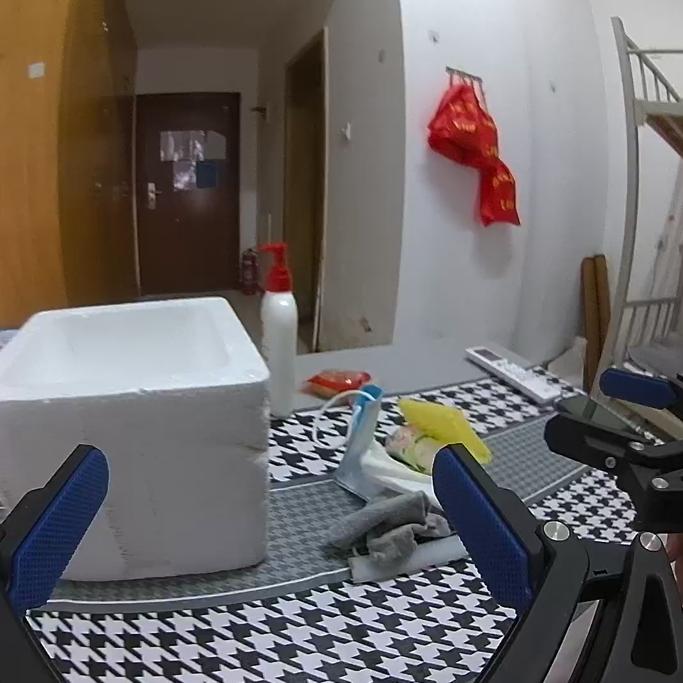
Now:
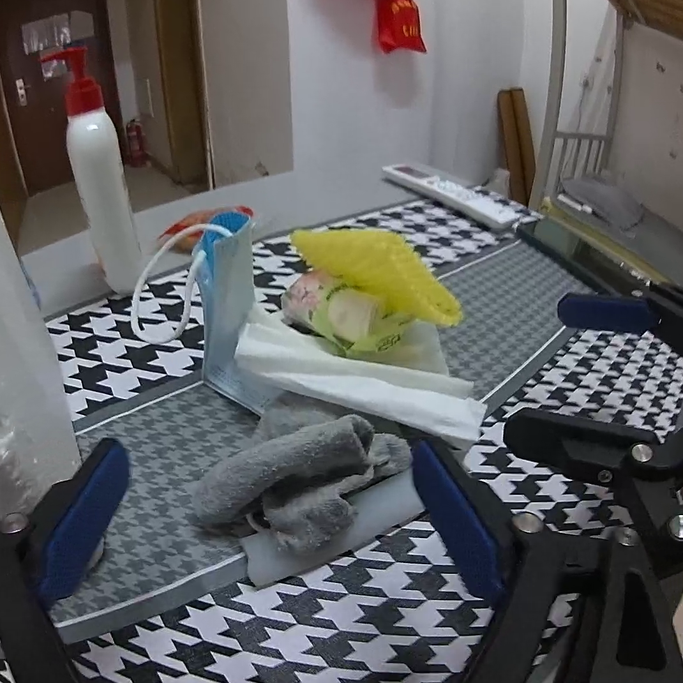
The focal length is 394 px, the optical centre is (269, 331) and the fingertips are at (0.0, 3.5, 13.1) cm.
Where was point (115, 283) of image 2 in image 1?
[274, 410]
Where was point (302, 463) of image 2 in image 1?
[393, 512]
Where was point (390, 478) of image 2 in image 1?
[435, 539]
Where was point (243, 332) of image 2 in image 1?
[366, 453]
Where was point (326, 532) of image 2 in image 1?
[400, 550]
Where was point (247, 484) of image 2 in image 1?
[360, 523]
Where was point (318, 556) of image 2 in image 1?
[391, 568]
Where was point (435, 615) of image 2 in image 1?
[449, 614]
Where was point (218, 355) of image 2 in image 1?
[346, 467]
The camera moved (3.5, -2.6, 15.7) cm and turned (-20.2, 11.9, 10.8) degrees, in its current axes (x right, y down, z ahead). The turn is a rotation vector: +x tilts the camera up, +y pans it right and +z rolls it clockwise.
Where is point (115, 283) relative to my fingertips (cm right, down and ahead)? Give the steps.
Same point in image 1: (274, 410)
Lens distortion: too large to triangulate
Estimated depth ≈ 29.3 cm
Right of the camera ≈ -12.1 cm
Down from the camera ≈ -3.8 cm
From the fingertips = (right, down, depth) − fingertips = (-12.1, -3.8, 29.3) − (0.0, 3.5, 13.1) = (-12.1, -7.3, 16.2) cm
Between the fingers? no
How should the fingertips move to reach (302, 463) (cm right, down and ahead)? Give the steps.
Same point in image 1: (393, 512)
Lens distortion: too large to triangulate
Estimated depth ≈ 12.8 cm
Right of the camera ≈ 1.1 cm
Down from the camera ≈ 4.5 cm
From the fingertips = (right, down, depth) − fingertips = (1.1, 4.5, 12.8) − (0.0, 3.5, 13.1) = (1.1, 1.0, -0.3) cm
Between the fingers? yes
